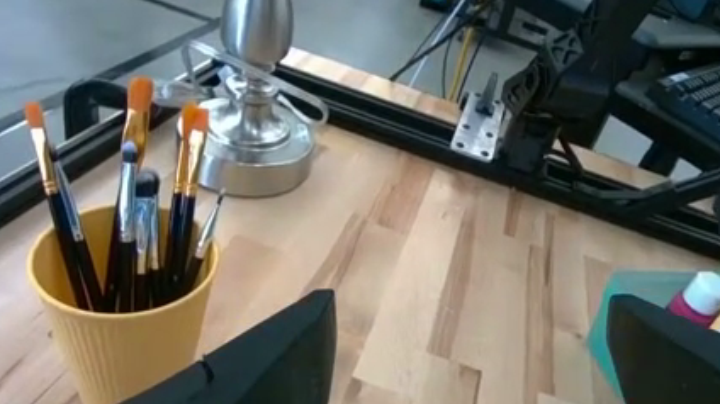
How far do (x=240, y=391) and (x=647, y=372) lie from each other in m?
0.065

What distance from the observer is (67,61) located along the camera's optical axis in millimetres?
2417

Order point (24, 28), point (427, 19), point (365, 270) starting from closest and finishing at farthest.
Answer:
point (365, 270)
point (24, 28)
point (427, 19)

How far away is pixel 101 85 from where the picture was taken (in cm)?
53.6

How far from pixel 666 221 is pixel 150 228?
0.553 meters

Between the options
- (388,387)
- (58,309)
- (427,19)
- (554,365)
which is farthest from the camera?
(427,19)

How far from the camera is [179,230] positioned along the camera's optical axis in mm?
302

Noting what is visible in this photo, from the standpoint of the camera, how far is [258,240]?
1.524 feet

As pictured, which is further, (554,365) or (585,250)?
(585,250)

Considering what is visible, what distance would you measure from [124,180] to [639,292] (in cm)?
37.2

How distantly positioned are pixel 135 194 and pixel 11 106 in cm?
211.7

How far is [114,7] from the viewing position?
295.6 centimetres

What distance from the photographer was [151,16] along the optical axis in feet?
9.739

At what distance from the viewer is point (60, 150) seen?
485 mm

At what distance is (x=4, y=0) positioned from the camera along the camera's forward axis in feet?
8.948

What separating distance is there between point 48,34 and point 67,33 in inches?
3.09

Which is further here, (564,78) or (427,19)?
(427,19)

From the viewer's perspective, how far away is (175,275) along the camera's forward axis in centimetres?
30.6

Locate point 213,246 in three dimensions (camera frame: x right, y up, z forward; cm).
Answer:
(-7.5, -2.4, 29.4)

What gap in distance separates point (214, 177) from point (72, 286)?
0.718ft

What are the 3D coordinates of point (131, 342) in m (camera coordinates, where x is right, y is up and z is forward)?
(-0.102, -0.064, 0.259)

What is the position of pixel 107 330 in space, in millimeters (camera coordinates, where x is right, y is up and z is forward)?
(-109, -56, 251)
